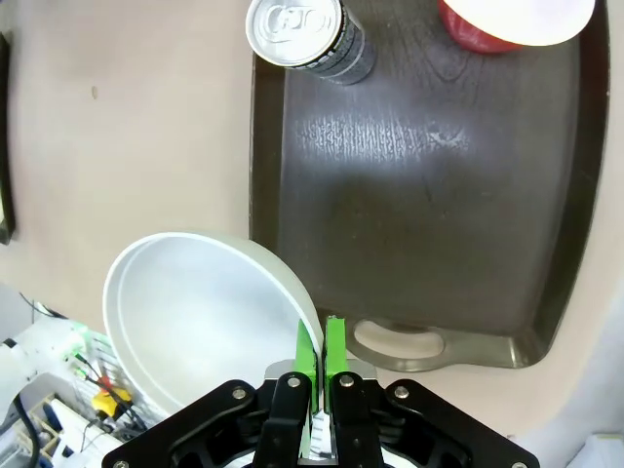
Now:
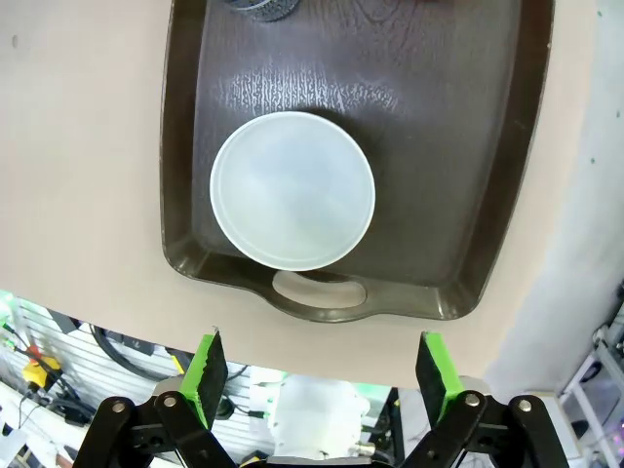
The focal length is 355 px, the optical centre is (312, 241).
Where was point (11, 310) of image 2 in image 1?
[84, 341]
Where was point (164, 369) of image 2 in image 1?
hidden
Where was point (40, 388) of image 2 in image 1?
[108, 417]
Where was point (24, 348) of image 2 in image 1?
[96, 378]
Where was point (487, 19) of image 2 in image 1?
[549, 71]
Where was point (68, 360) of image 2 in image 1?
[140, 393]
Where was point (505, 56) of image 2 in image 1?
[569, 106]
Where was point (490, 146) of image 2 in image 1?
[560, 197]
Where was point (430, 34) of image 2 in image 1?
[498, 90]
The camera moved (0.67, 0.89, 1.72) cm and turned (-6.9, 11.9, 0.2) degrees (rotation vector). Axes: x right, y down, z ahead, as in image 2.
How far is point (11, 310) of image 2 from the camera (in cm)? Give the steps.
In image 1: (84, 341)
Lens distortion: too large to triangulate
Estimated depth ≈ 60.3 cm
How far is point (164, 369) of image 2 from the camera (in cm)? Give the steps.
In image 1: hidden, so can't triangulate
Estimated depth ≈ 62.0 cm
